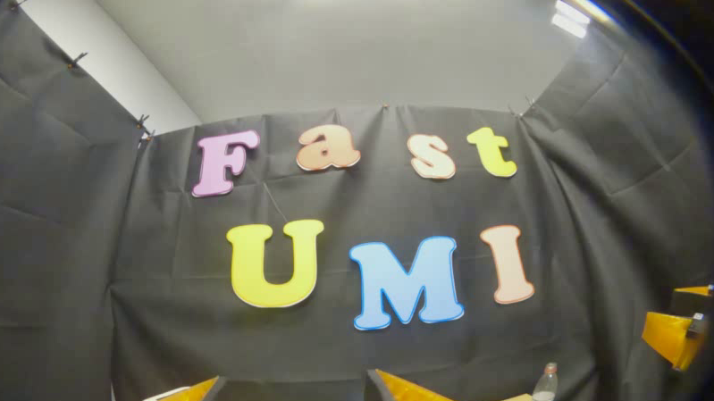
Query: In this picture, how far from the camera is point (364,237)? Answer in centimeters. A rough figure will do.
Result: 99 cm or so.
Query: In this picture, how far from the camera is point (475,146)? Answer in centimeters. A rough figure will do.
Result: 125 cm or so.
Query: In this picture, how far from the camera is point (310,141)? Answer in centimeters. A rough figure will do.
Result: 121 cm or so.
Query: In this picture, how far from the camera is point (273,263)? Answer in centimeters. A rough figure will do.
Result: 92 cm or so.
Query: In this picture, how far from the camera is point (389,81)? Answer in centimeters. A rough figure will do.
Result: 241 cm or so.
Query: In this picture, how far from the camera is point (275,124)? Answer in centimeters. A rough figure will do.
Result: 129 cm or so.
